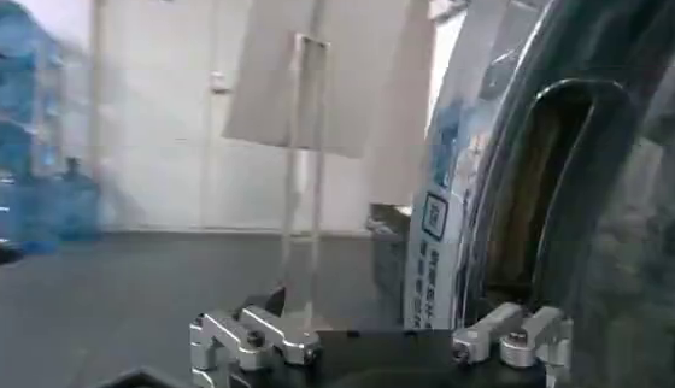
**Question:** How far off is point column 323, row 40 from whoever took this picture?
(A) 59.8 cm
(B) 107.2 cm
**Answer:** B

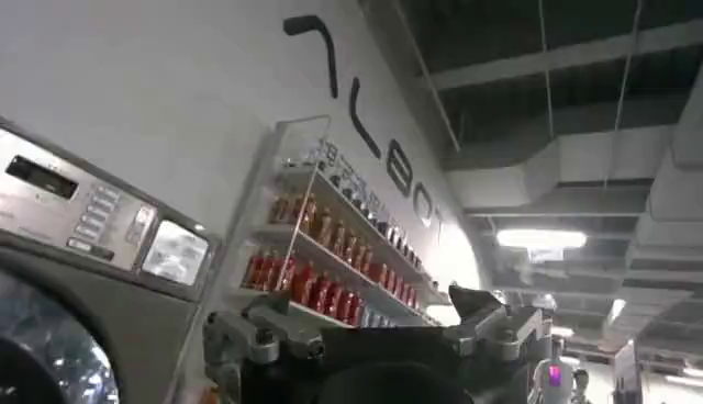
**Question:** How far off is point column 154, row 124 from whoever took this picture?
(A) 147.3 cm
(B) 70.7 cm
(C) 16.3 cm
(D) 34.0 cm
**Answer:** A

